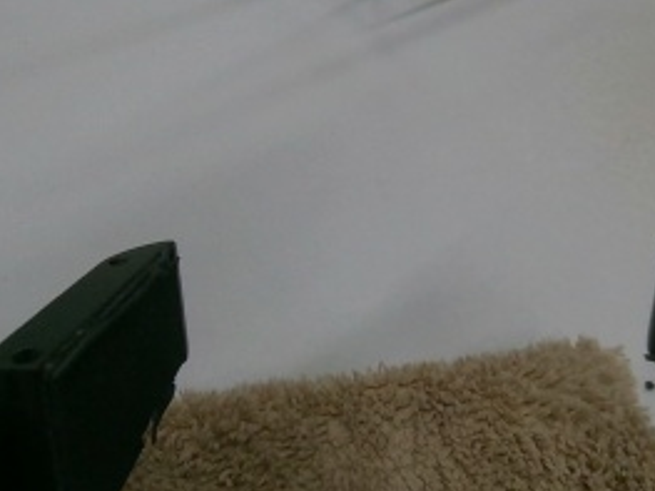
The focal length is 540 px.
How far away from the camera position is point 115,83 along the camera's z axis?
0.690 ft

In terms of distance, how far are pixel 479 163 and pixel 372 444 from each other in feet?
0.360

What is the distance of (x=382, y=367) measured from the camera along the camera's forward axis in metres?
0.150

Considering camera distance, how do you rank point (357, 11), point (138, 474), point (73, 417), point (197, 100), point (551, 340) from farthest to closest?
point (357, 11)
point (197, 100)
point (551, 340)
point (138, 474)
point (73, 417)

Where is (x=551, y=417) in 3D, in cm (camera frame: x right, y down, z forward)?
(6.0, 4.6, 14.1)

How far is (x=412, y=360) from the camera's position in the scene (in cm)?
15.2

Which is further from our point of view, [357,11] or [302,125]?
[357,11]

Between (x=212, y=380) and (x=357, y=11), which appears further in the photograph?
(x=357, y=11)

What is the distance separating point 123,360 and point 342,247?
105 mm

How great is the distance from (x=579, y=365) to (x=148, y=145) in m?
0.156

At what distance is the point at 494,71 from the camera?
227mm

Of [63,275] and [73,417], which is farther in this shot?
[63,275]

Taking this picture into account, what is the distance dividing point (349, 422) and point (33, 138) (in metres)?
0.145

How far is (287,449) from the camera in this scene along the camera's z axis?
0.135 metres

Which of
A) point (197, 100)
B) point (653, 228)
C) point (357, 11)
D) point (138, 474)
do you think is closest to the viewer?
point (138, 474)

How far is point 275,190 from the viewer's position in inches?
7.25

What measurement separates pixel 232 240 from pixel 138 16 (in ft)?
0.417

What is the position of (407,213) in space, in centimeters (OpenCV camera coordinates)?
(2.7, -1.1, 18.1)

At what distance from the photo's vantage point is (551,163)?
19.8 centimetres

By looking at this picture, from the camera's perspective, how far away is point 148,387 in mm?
80

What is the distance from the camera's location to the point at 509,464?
0.433 ft

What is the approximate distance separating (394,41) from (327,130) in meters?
0.065

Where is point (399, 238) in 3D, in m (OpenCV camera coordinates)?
(0.024, -0.003, 0.176)
